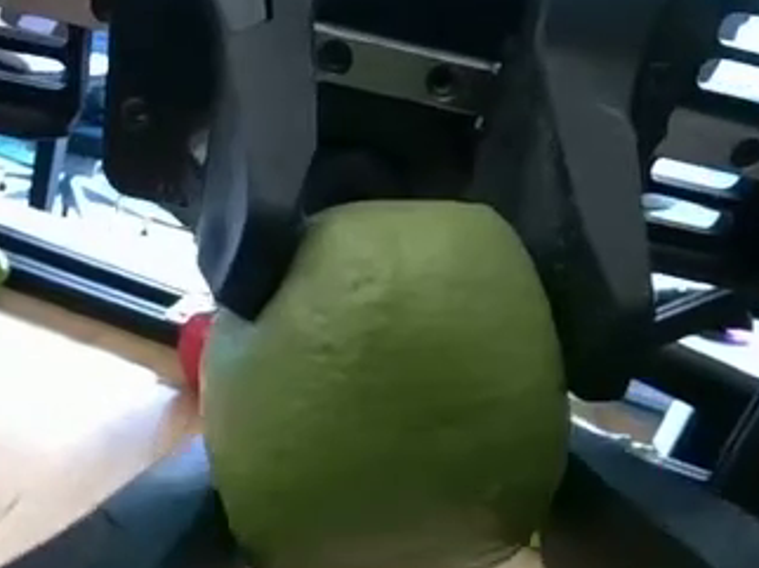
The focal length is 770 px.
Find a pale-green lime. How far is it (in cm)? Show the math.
Pixel: (383, 392)
Endpoints: (208, 435), (560, 365)
Span in pixels = sqrt((560 - 208)^2 + (435 - 365)^2) = 359 px
Physical span ≈ 3.8 cm
Distance from the camera = focal length * physical span / span in pixels = 770 * 3.8 / 359 = 8.2 cm
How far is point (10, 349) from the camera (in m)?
0.52
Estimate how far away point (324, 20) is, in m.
0.14
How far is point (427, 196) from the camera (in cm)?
15.4
